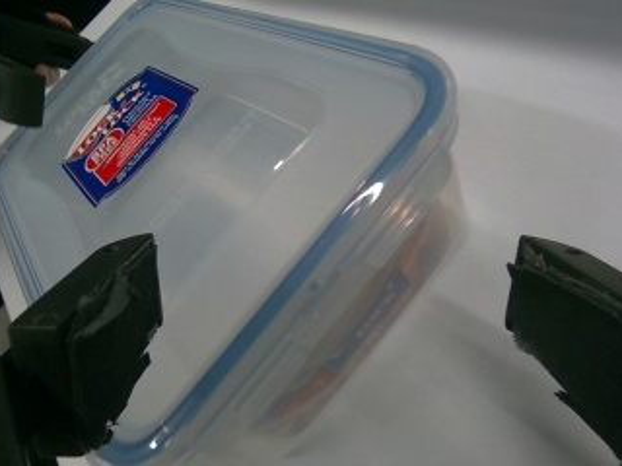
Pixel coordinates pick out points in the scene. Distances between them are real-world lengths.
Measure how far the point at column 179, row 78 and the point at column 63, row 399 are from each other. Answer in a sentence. That's roughly 11.7 cm.
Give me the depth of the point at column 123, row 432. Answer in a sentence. It's about 9.0 cm away.
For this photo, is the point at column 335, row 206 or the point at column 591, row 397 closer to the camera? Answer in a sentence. The point at column 591, row 397 sits closer.
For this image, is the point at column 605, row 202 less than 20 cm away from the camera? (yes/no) Yes
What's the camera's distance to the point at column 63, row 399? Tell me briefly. 5.9 cm.
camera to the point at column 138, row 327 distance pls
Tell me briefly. Roughly 7.7 cm.
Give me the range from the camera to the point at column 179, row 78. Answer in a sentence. The depth is 14.6 cm.
